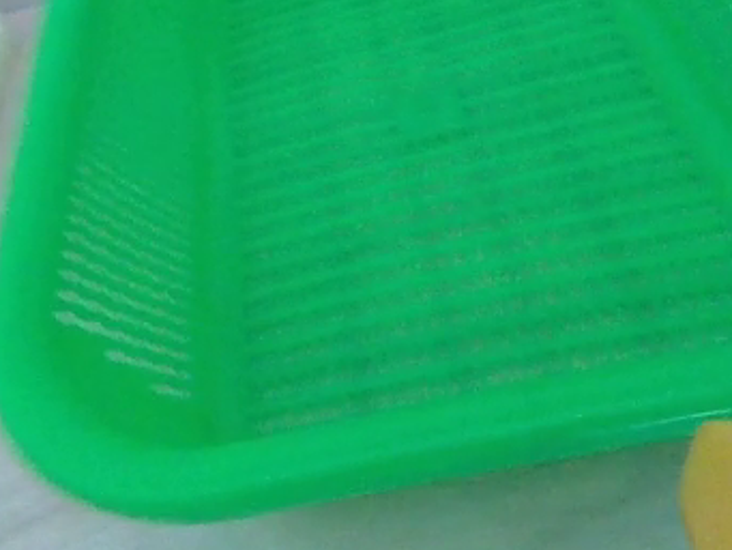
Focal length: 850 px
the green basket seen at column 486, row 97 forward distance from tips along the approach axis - 26.1 cm
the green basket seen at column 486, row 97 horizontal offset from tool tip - right: 9.8 cm
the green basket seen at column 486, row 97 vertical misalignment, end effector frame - down: 6.3 cm
